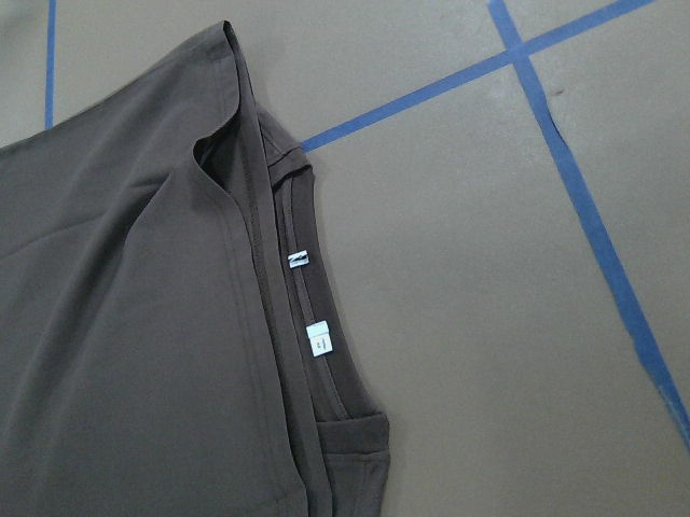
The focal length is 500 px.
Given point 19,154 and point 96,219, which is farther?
point 19,154

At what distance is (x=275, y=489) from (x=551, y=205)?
0.728 ft

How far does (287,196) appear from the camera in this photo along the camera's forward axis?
1.114 feet

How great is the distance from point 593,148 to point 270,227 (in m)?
0.201

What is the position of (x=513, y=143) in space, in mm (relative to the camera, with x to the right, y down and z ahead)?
(98, -66, 292)

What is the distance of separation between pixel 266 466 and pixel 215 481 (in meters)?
0.036

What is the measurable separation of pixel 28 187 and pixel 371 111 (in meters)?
0.331

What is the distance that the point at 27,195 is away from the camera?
1.479 ft

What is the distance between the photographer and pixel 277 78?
379mm

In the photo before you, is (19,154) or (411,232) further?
(19,154)

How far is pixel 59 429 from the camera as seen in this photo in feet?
1.168

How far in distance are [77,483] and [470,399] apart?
10.67 inches

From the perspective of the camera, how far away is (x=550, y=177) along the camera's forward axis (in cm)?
27.8

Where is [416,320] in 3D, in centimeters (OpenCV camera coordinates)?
(4.0, 3.6, 28.3)

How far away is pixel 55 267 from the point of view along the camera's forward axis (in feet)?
1.342

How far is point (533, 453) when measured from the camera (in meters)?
0.242

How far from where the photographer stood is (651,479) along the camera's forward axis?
22.1 centimetres

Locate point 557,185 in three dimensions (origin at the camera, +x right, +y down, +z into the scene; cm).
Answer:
(11.7, -3.9, 27.5)

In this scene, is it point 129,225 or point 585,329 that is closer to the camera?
point 585,329

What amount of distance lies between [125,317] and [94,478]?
10.9cm

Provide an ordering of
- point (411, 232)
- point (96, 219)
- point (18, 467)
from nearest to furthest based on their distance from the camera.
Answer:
point (411, 232)
point (18, 467)
point (96, 219)

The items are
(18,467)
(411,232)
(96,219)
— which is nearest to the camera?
(411,232)

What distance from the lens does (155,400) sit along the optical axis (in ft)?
1.090
